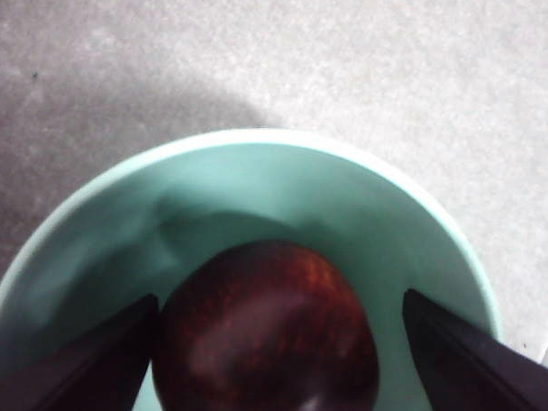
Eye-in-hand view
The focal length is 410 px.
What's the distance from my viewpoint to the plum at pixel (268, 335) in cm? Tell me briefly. 9.4 centimeters.
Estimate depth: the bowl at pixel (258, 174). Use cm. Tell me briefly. The depth is 12.3 centimeters.
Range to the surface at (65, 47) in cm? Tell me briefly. Looks like 14.2 centimeters.
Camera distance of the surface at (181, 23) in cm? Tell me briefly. About 14.8 centimeters from the camera.
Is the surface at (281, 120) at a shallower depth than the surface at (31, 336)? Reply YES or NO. NO
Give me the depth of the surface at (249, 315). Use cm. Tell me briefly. The surface at (249, 315) sits about 9.7 centimeters away.
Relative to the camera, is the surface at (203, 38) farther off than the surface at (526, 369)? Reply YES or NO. YES
